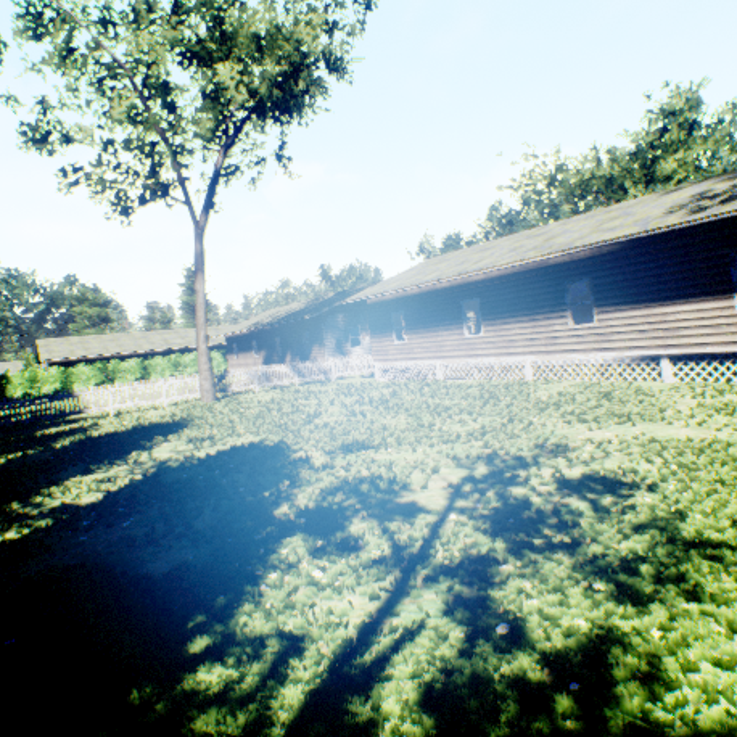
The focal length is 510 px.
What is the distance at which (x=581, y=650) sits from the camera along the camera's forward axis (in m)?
3.50

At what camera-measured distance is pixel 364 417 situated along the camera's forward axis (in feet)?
47.8

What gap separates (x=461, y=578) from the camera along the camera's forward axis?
467 centimetres

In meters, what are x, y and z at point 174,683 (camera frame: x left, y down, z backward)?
(1.30, 2.10, -3.59)

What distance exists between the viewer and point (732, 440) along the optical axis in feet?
26.6

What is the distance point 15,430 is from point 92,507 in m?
17.3

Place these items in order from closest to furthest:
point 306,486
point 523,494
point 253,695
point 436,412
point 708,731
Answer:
point 708,731 < point 253,695 < point 523,494 < point 306,486 < point 436,412

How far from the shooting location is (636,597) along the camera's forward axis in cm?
410

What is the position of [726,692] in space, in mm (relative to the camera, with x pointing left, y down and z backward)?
(-1972, 1778, -2989)

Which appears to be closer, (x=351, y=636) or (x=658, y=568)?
(x=351, y=636)

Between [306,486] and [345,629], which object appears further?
[306,486]

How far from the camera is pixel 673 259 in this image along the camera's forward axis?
14.7m

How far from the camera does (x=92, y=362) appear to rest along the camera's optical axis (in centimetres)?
4973

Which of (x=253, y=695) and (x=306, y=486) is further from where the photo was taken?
(x=306, y=486)

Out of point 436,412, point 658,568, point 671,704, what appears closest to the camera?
point 671,704

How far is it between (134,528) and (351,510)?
2.93 meters

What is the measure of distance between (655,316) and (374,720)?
606 inches

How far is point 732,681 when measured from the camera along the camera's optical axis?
9.93 feet

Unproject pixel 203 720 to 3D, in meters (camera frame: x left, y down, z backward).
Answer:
(0.97, 2.06, -3.17)

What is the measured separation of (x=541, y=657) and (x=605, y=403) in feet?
36.0

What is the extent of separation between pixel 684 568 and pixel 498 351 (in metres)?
16.4

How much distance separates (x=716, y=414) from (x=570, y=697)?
9.28m

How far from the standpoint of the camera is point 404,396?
1885 cm
